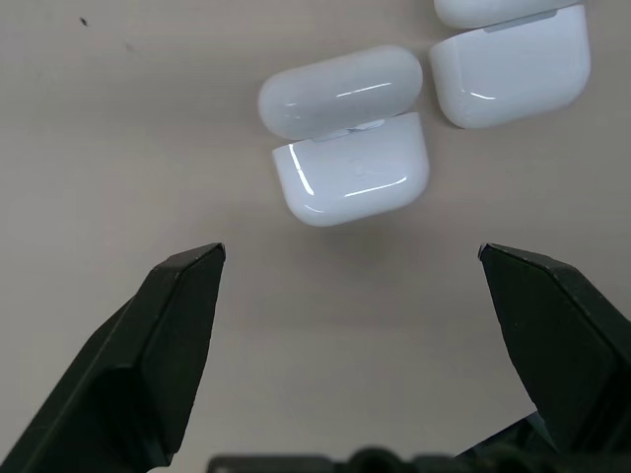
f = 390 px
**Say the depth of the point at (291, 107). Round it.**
11 centimetres

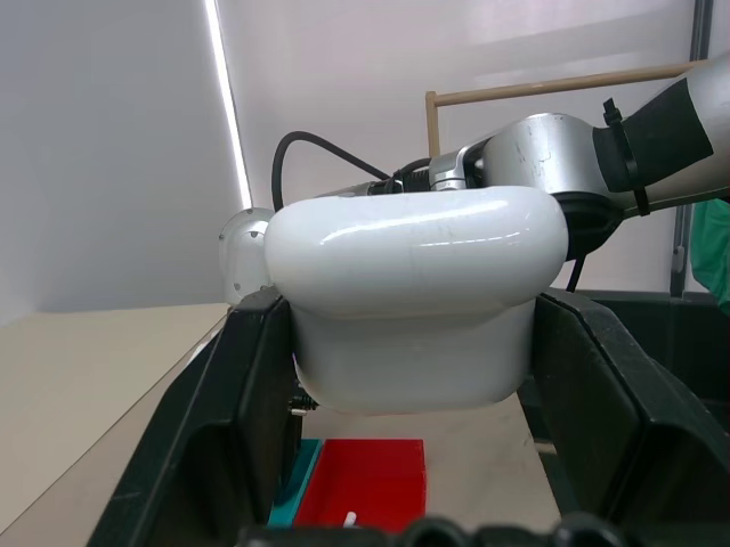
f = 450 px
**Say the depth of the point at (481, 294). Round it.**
8 centimetres

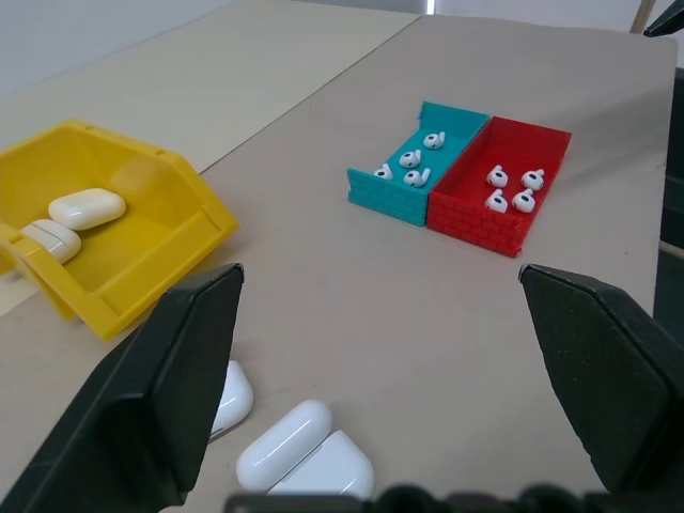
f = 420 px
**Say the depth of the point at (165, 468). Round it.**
6 centimetres

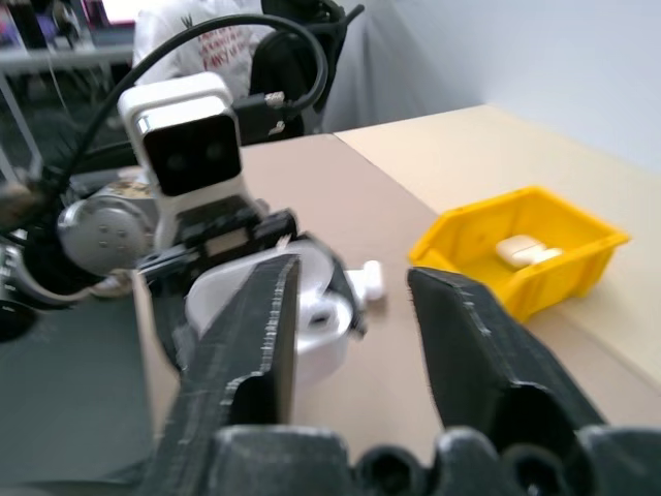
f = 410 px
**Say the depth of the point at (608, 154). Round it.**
68 centimetres

